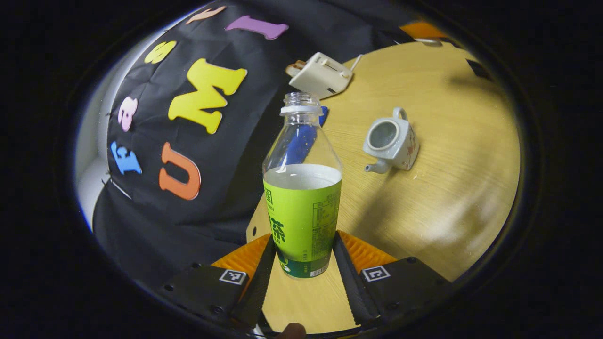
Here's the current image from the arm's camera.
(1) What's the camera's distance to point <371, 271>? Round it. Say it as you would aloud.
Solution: Six centimetres.
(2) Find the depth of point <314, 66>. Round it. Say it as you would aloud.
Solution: Thirty-two centimetres.
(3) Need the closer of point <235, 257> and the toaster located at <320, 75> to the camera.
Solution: Point <235, 257>.
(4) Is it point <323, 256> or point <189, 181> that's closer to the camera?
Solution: Point <323, 256>.
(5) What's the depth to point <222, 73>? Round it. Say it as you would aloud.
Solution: Forty-two centimetres.
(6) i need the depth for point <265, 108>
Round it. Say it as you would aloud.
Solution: Fifty-four centimetres.
